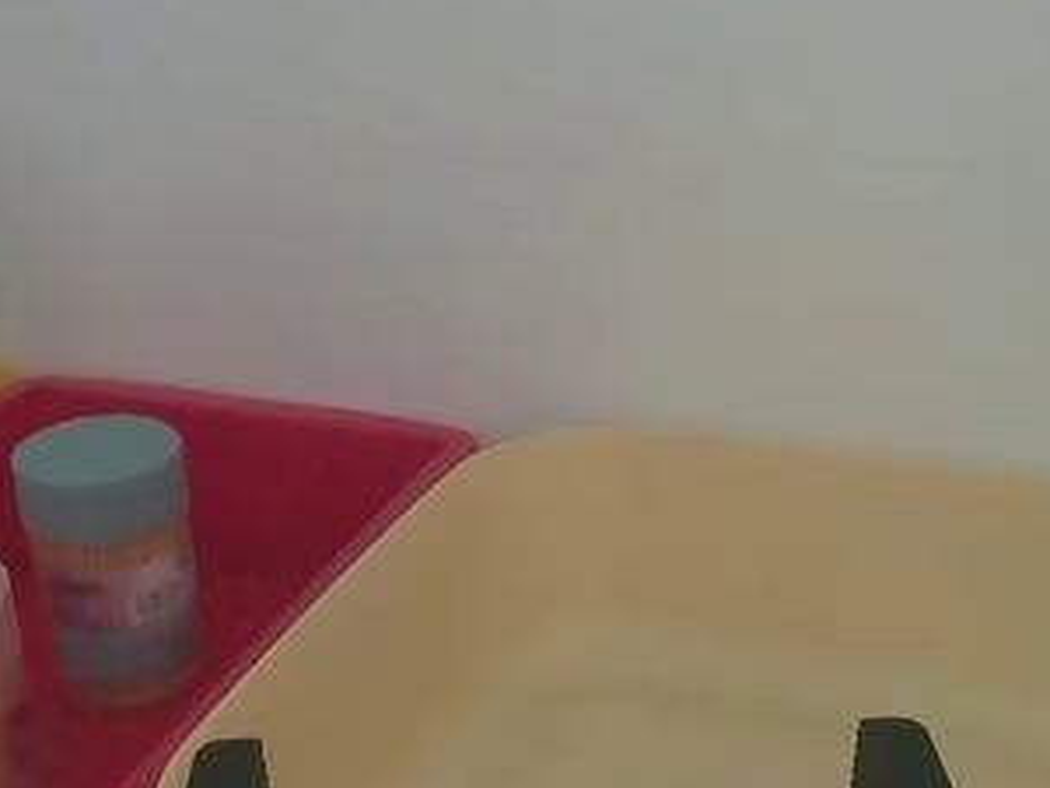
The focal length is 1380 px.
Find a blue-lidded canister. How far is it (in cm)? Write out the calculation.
Position in the image: (99, 478)
Opposite edges: (90, 417), (138, 700)
Apparent size = √((138 - 90)² + (700 - 417)²) = 287 px
True size ≈ 8.7 cm
Depth = focal length × true size / apparent size = 1380 × 8.7 / 287 = 41.8 cm
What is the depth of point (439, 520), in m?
0.396
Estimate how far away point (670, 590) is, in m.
0.443
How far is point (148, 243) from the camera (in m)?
0.476
